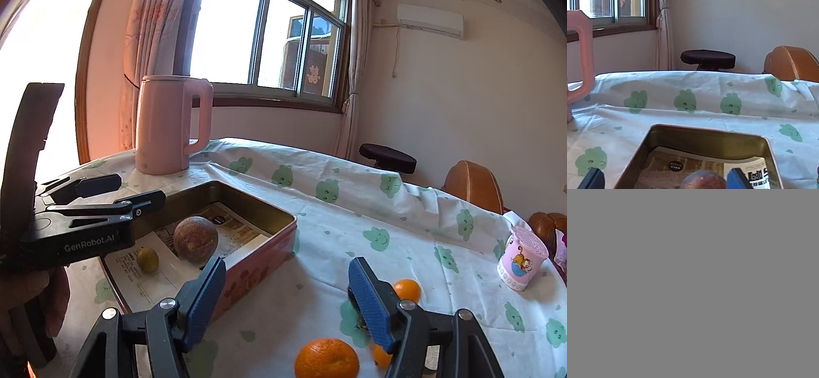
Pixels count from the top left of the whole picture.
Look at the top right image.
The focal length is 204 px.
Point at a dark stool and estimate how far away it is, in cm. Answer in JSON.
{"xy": [707, 55], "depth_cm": 204.6}
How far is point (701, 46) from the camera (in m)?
2.437
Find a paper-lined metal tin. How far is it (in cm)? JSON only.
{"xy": [769, 153], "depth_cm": 21.0}
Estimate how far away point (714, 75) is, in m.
0.431
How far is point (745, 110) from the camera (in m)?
0.393
